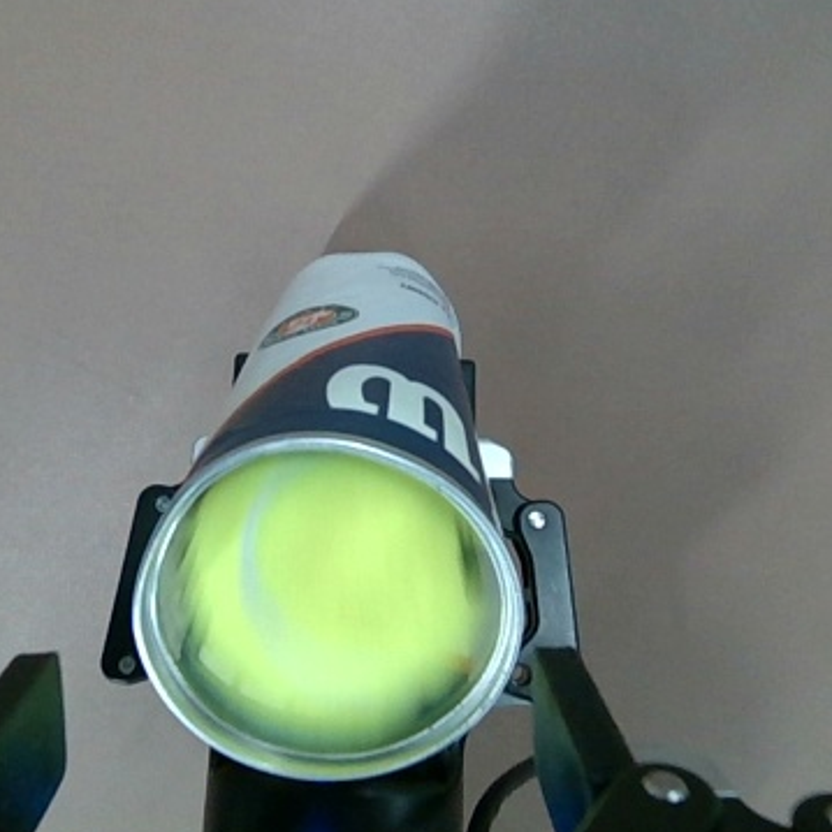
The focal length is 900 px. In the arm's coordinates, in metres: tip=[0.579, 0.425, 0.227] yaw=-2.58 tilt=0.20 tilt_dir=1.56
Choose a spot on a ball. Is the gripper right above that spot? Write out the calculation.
Ball: at (327, 603)
Where the gripper would land: (301, 663)
Error right in the image ~ 0.004 m
Error up in the image ~ 0.010 m
Image right, in the arm's axes = (cos(yaw), sin(yaw)) = (cos(-2.58), sin(-2.58)) = (-0.846, -0.533)
Image up, in the arm's axes = (-sin(yaw), cos(yaw)) = (0.533, -0.846)
Move = error right * image right + error up * image up = 0.004 * (-0.846, -0.533) + 0.010 * (0.533, -0.846) = (0.002, -0.011) m
New position = tip + move = (0.579, 0.425) + (0.002, -0.011) = (0.581, 0.414) m
Length of the move = sqrt(0.002**2 + (-0.011)**2) = 0.011 m
Lined up (within 0.02 m)? 0.011 < 0.02, so yes
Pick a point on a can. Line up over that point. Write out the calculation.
Can: at (376, 383)
Where the gripper would land: (301, 663)
Error right in the image ~ 0.012 m
Error up in the image ~ 0.047 m
Image right, in the arm's axes = (cos(yaw), sin(yaw)) = (cos(-2.58), sin(-2.58)) = (-0.846, -0.533)
Image up, in the arm's axes = (-sin(yaw), cos(yaw)) = (0.533, -0.846)
Move = error right * image right + error up * image up = 0.012 * (-0.846, -0.533) + 0.047 * (0.533, -0.846) = (0.015, -0.046) m
New position = tip + move = (0.579, 0.425) + (0.015, -0.046) = (0.594, 0.379) m
Length of the move = sqrt(0.015**2 + (-0.046)**2) = 0.048 m
Already lined up (within 0.02 m)? 0.048 >= 0.02, so no
